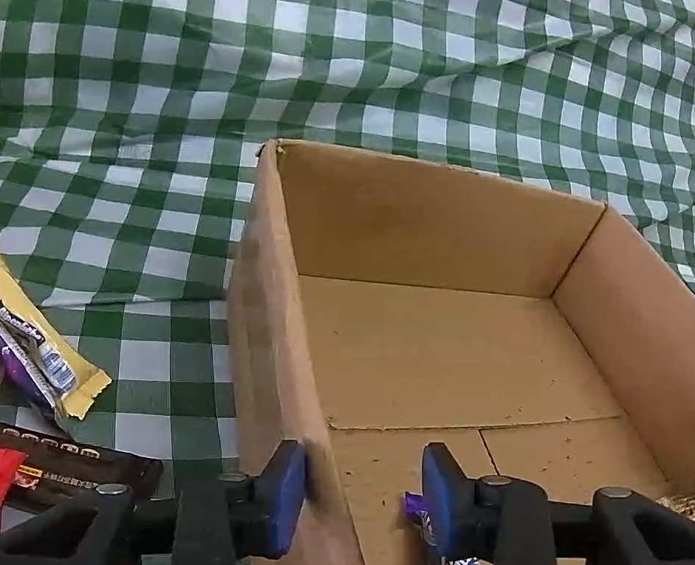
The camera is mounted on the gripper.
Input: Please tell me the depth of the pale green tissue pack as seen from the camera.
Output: Not in the image
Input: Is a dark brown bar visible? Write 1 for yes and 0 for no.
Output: 1
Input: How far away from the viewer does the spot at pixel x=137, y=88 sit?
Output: Approximately 19.4 in
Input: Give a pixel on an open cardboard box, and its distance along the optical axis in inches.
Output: x=428, y=206, 14.7 in
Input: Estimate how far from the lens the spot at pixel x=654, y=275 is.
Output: Approximately 14.2 in
